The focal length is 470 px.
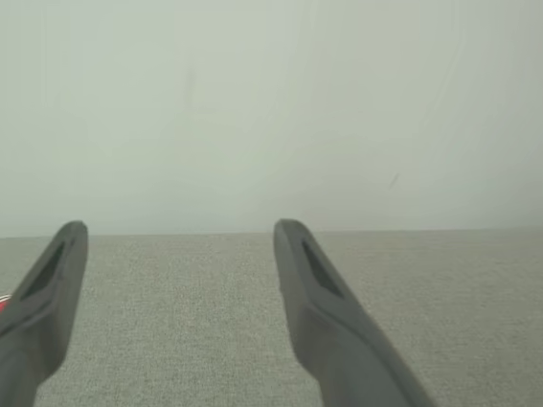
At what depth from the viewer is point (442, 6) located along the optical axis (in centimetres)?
58.8

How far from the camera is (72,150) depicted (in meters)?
0.56

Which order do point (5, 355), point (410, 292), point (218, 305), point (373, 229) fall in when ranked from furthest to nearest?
point (373, 229), point (410, 292), point (218, 305), point (5, 355)

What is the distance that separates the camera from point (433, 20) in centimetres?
59.2

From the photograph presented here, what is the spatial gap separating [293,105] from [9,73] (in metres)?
0.35

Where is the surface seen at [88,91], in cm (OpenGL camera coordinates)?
(-22.0, 13.8, -53.8)

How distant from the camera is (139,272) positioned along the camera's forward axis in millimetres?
375

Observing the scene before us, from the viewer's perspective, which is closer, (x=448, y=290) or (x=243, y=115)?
(x=448, y=290)

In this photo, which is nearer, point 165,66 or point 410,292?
point 410,292

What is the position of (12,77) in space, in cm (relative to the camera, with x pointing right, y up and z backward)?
(-30.8, 15.5, -51.4)

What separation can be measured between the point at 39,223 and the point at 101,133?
0.15 m

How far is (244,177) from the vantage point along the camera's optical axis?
2.011 feet

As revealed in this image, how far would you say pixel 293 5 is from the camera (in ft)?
1.82

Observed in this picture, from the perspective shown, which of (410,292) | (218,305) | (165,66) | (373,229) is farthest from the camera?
(373,229)

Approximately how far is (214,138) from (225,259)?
22.3 centimetres

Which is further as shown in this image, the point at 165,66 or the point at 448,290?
the point at 165,66

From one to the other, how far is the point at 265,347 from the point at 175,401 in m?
0.07

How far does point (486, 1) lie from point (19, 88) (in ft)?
1.83

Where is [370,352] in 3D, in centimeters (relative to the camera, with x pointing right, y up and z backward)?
(1.6, -2.5, -8.2)

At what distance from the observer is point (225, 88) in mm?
569

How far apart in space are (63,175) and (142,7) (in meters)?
0.23

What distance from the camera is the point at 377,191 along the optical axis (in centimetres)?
65.7

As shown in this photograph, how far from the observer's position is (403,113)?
0.62 metres
